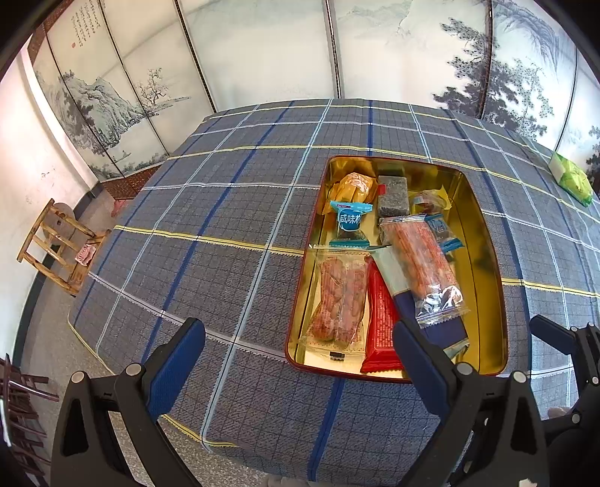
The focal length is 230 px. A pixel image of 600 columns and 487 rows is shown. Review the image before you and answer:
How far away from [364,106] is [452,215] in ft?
1.250

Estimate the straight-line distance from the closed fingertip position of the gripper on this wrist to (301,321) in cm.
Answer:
5.3

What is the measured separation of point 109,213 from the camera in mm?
1630

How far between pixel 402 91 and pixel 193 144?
648 millimetres

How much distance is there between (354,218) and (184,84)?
0.959 metres

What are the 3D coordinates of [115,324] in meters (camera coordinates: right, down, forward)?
(-0.249, 0.096, 0.230)

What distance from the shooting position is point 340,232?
9.33 inches

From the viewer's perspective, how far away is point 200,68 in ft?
1.958

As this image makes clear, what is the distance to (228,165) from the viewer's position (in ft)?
1.253

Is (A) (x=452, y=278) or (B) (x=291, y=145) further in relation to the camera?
(B) (x=291, y=145)

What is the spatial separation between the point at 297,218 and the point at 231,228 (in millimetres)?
86

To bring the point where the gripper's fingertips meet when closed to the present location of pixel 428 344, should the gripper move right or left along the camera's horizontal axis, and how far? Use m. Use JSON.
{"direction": "right", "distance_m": 0.054}

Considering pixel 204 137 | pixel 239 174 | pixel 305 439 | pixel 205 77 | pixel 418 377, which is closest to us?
pixel 418 377

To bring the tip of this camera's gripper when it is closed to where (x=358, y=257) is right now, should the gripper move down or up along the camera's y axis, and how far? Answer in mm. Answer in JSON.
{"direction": "up", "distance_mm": 32}

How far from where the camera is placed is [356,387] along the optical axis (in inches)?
6.51

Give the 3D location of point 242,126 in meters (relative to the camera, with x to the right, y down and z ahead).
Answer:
(-0.136, -0.307, 0.482)

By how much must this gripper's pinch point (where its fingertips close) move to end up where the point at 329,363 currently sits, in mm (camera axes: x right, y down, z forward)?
(26, 56, 45)

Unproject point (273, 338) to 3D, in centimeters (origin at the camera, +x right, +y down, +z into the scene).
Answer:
(-2.3, 7.7, 20.1)

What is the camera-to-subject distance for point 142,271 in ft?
0.901

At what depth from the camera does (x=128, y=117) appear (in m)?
0.853

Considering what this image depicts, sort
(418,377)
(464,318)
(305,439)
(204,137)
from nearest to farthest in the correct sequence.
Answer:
(418,377)
(305,439)
(464,318)
(204,137)

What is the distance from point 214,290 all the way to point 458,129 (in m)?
0.572

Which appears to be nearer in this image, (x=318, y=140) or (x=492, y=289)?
(x=492, y=289)

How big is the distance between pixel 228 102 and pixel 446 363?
38.14 inches

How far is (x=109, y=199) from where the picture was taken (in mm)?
1800

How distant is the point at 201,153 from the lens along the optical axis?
0.440 metres

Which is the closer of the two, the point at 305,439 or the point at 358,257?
the point at 305,439
